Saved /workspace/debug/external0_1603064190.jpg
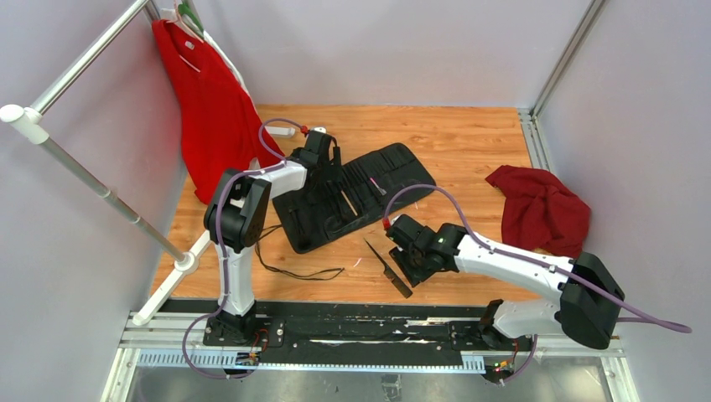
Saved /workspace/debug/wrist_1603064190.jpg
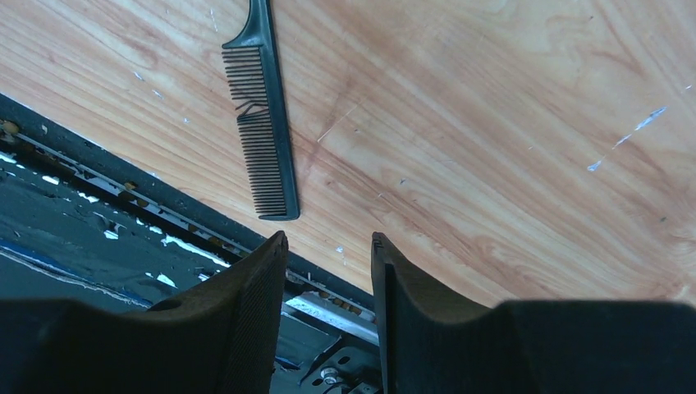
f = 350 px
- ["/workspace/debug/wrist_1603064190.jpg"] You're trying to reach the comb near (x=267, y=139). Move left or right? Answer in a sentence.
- With respect to the fingers, the comb near (x=267, y=139) is located on the left.
